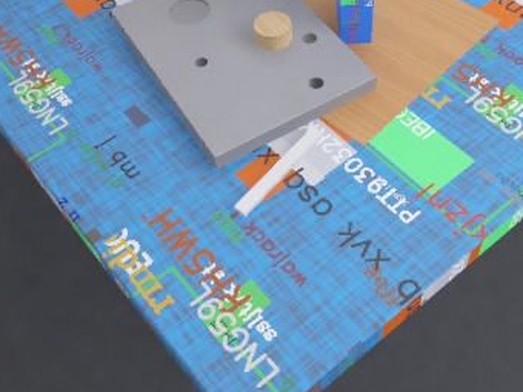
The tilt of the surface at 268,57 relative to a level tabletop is 2°.
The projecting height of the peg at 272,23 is 17 mm.
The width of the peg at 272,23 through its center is 34 mm.
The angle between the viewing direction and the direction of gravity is 35°.
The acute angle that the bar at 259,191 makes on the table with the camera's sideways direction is 50°.
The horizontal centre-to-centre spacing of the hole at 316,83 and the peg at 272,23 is 70 mm.
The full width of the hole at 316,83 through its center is 14 mm.
